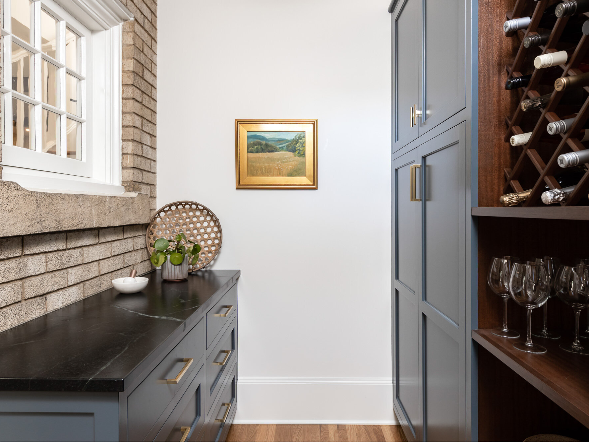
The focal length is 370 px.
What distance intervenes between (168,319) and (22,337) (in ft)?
1.34

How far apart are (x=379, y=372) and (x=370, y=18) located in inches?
84.4

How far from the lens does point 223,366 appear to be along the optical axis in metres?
1.84

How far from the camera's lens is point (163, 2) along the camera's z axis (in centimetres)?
226

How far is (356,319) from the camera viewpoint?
2276 millimetres

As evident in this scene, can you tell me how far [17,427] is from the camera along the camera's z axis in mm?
834

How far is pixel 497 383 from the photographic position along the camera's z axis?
3.87ft

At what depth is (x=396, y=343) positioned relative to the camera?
7.13ft

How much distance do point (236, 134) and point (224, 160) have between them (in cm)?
17

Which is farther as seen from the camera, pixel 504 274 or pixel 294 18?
pixel 294 18

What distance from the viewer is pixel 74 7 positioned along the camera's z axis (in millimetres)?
1641

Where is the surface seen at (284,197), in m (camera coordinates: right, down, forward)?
(-0.06, -0.14, 2.26)

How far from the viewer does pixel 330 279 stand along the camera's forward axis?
7.46ft

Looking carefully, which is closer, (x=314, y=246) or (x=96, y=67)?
(x=96, y=67)

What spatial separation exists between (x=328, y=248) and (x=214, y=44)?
1.42m

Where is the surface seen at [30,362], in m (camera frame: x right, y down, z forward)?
(-0.63, 0.34, 0.88)

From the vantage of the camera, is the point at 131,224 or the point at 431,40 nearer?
the point at 431,40

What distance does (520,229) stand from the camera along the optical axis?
1195mm

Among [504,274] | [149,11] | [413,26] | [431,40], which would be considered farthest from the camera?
[149,11]

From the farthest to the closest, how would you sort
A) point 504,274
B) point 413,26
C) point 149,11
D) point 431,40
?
point 149,11
point 413,26
point 431,40
point 504,274

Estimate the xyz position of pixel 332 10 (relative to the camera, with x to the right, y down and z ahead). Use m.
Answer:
(0.23, -1.27, 2.23)

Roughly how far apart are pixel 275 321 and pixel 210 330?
75 cm

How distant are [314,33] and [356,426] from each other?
2378 millimetres
